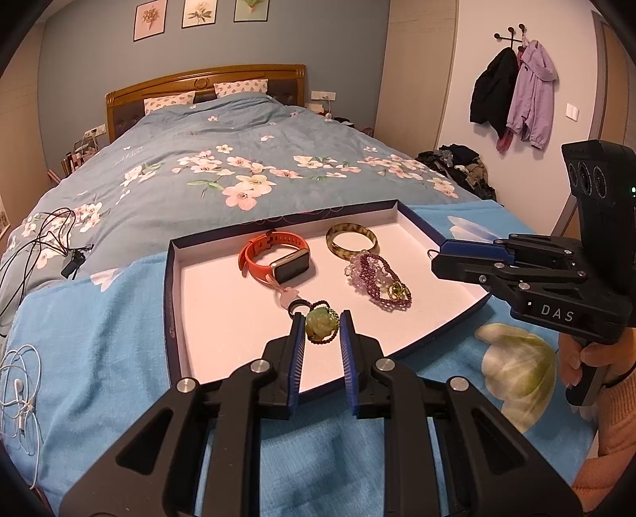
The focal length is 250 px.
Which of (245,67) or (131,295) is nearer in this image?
(131,295)

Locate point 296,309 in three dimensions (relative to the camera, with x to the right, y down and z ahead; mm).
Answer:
(-21, 46, 211)

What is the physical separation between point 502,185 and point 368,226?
158.4 centimetres

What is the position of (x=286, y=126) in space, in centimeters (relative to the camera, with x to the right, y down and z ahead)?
(-17.8, -68.0, 114.9)

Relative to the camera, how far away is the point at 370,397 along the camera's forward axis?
6.8 centimetres

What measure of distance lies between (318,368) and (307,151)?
2.829 feet

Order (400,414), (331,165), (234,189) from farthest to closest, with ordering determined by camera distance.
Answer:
(331,165), (234,189), (400,414)

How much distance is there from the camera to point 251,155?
0.749 m

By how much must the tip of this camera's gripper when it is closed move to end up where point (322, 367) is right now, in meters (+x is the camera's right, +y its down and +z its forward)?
(0.001, 0.049, 0.041)

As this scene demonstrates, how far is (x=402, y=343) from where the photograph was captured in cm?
19.1

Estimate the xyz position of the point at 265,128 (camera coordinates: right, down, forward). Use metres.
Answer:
(-0.286, -0.658, 1.119)

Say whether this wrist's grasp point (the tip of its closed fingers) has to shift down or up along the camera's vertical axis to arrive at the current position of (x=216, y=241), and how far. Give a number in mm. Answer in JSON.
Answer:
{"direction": "up", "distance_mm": 50}

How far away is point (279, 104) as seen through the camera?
5.213 ft

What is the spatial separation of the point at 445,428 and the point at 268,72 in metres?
2.287

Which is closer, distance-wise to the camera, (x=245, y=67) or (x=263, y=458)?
(x=263, y=458)

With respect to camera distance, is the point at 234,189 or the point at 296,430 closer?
the point at 296,430

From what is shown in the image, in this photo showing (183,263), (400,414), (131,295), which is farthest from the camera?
(183,263)

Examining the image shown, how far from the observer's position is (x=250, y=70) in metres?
1.545

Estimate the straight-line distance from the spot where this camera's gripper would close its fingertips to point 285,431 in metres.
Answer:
0.085

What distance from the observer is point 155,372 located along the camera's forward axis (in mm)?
144

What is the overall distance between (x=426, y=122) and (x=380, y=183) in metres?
1.629

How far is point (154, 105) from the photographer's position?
4.232ft

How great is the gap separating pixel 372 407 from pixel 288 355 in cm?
3.7

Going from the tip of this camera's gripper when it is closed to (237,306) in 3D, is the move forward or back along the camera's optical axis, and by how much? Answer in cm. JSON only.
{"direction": "forward", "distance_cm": 7.6}

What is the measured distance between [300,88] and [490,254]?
224.2cm

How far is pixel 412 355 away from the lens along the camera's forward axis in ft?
0.602

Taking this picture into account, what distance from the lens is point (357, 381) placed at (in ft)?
0.241
